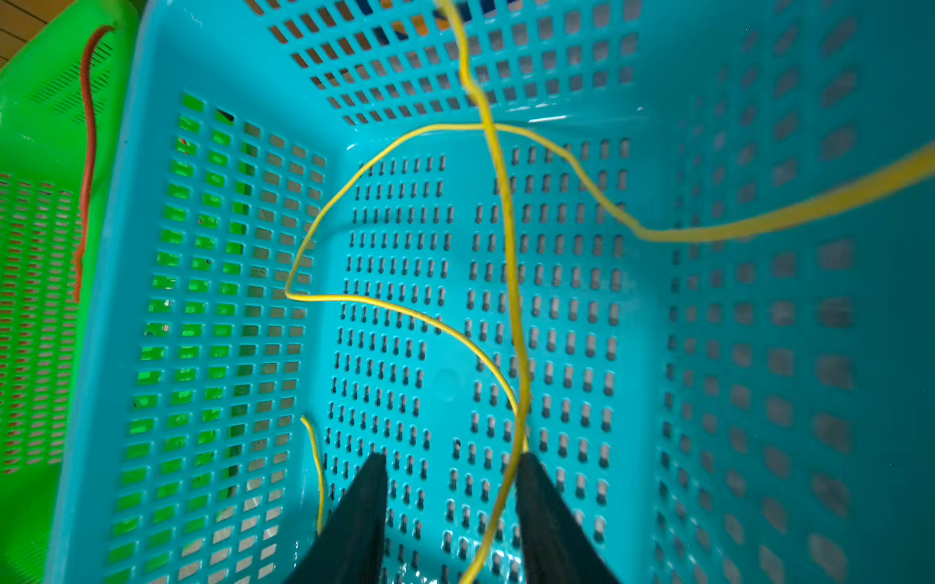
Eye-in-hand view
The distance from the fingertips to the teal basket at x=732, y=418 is 3.1in.
